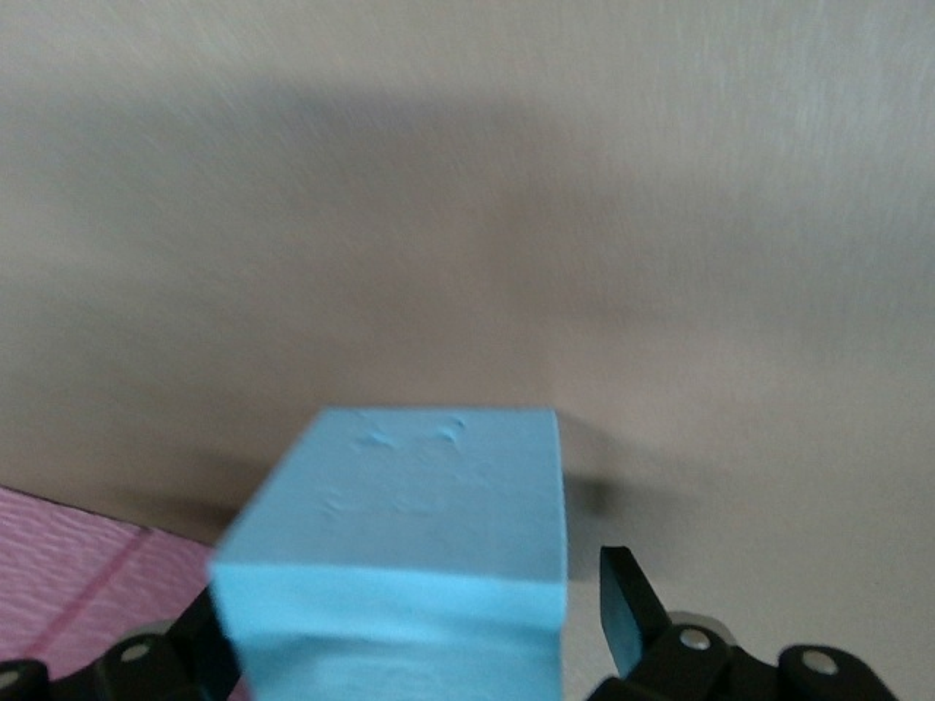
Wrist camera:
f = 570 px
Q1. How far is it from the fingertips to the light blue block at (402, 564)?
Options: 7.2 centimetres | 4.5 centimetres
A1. 7.2 centimetres

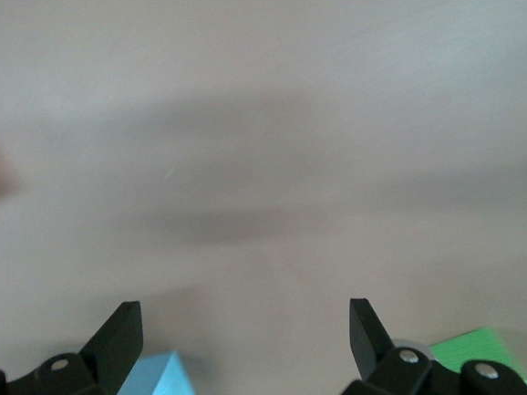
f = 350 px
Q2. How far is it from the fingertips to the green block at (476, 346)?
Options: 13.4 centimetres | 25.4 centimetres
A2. 25.4 centimetres

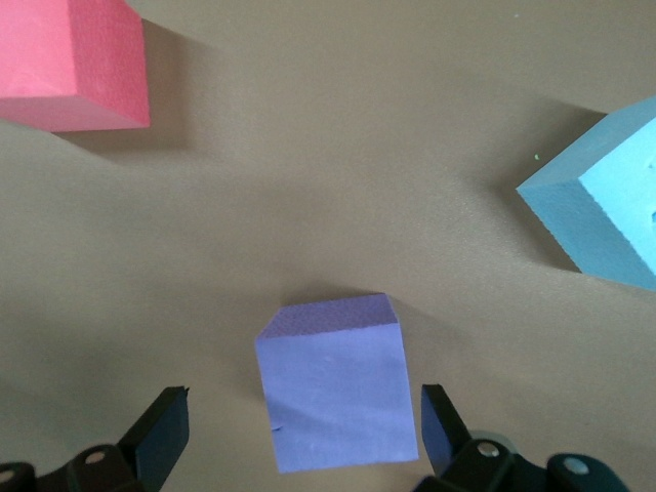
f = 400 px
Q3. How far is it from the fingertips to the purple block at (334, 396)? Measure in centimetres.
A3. 1.4 centimetres

